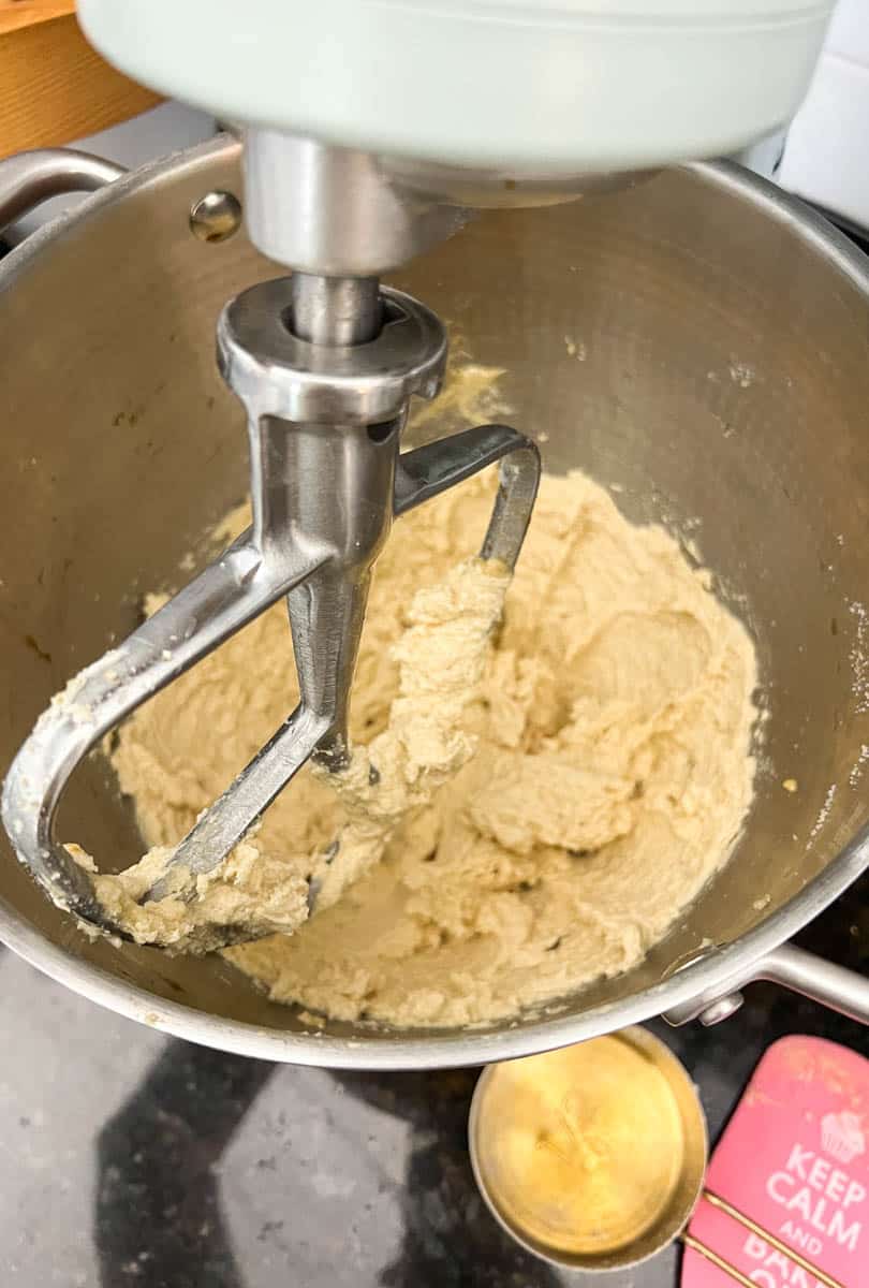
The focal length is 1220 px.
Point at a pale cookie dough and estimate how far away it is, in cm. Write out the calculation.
Location: (530, 793)
Edge pixels: (226, 953), (752, 649)
Apparent span = sqrt((752 - 226)^2 + (953 - 649)^2) = 608 px
Physical span ≈ 17.5 cm
Distance = focal length * physical span / apparent span = 1220 * 17.5 / 608 = 35.1 cm
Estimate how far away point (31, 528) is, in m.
0.31
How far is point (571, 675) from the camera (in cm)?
38.0
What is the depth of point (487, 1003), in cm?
30.0
